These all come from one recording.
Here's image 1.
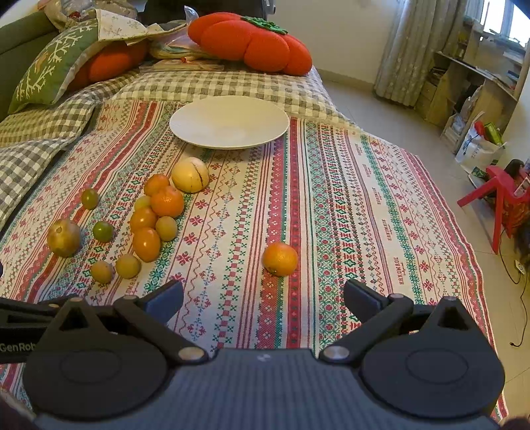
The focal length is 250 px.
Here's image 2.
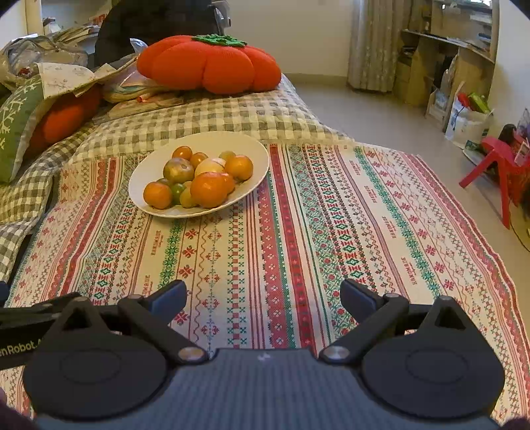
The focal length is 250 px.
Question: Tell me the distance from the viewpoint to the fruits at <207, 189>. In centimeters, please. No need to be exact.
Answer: 24 cm

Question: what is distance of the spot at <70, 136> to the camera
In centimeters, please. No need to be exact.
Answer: 44 cm

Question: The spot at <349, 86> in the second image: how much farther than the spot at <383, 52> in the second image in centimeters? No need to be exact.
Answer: 40 cm

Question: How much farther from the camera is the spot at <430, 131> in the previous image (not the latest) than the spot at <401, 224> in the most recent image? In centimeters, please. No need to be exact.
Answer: 124 cm

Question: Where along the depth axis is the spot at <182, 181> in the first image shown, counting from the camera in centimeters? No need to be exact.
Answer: 29 cm

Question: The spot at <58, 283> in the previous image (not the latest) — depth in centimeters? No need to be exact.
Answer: 19 cm

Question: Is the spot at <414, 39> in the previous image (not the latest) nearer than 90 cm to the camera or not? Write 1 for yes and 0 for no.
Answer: 0

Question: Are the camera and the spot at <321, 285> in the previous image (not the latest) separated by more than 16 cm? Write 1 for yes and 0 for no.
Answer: 1

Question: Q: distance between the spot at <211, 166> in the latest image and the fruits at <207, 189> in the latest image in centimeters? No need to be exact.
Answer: 7 cm

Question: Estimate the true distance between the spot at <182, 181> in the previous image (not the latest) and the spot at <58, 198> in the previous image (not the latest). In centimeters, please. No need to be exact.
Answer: 21 cm

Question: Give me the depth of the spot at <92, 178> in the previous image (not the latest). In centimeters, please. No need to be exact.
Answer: 31 cm

